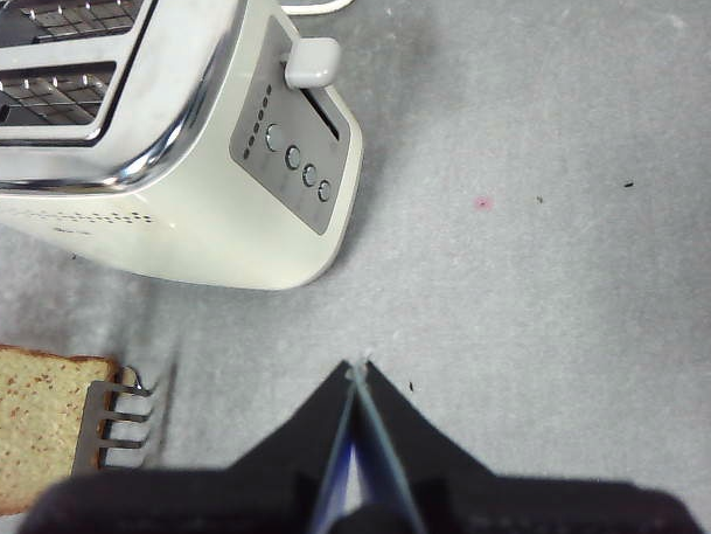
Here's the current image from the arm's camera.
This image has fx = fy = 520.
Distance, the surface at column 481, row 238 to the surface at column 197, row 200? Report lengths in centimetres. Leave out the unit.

18.4

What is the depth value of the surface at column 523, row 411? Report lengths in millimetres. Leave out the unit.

304

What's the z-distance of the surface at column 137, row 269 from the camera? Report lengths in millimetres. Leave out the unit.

391

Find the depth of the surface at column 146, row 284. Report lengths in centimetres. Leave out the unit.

44.5

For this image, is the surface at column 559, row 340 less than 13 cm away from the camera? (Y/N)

N

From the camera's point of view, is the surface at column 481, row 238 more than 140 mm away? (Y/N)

Y

